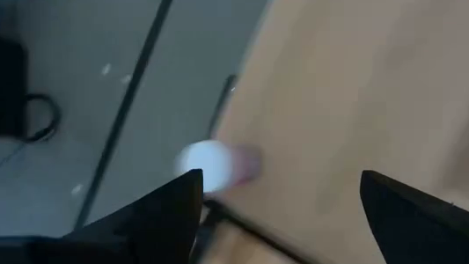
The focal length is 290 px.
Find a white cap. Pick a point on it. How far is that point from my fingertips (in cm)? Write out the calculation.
Where the fingertips would meet: pixel (287, 185), depth ≈ 11.0 cm
White cap: pixel (205, 155), depth ≈ 20.2 cm
Ahead = object depth - fingertip depth = 20.2 - 11.0 = 9.2 cm
Right of the fingertips ≈ -5.0 cm
Down from the fingertips ≈ -0.5 cm
Total distance = √(ahead² + right² + down²) = √(9.2² + (-5.0)² + (-0.5)²) = 10.5 cm
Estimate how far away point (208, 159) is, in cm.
20.1
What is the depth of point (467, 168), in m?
0.34
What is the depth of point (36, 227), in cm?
164.4
